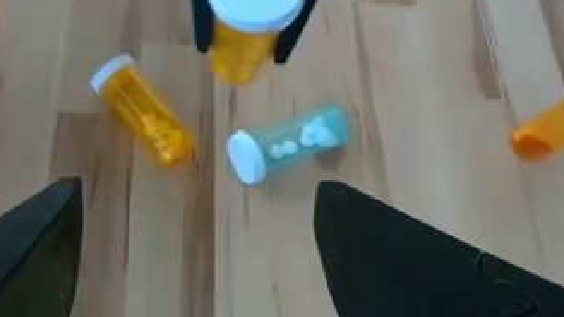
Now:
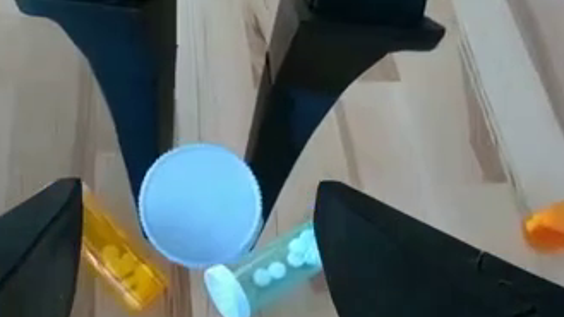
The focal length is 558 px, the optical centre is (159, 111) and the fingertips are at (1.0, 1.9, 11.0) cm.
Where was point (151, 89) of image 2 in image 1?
out of view
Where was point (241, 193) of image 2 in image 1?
out of view
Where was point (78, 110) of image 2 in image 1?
[127, 4]
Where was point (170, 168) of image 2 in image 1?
out of view
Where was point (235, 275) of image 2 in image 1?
[256, 141]
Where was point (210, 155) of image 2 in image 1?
out of view
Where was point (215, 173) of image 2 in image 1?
out of view
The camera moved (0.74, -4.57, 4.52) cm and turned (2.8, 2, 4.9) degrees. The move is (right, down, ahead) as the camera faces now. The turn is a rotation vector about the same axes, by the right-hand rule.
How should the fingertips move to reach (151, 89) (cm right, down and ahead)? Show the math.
In image 1: out of view, so can't triangulate
Depth by eye ~ 12.9 cm
Right of the camera = (x - centre x) * depth / focal length = (151 - 159) * 12.9 / 558 = -0.2 cm
Down from the camera = (y - centre y) * depth / focal length = (89 - 111) * 12.9 / 558 = -0.5 cm
Offset = (right, down, depth) - fingertips = (-0.2, -0.5, 12.9) - (1.0, 1.9, 11.0) = (-1.2, -2.4, 1.9) cm
Between the fingers? no
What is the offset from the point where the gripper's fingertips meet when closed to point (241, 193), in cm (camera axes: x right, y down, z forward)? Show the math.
In image 1: out of view, so can't triangulate
Depth by eye ~ 11.5 cm
Right of the camera = (x - centre x) * depth / focal length = (241 - 159) * 11.5 / 558 = 1.7 cm
Down from the camera = (y - centre y) * depth / focal length = (193 - 111) * 11.5 / 558 = 1.7 cm
Offset = (right, down, depth) - fingertips = (1.7, 1.7, 11.5) - (1.0, 1.9, 11.0) = (0.7, -0.2, 0.5) cm
Between the fingers? maybe
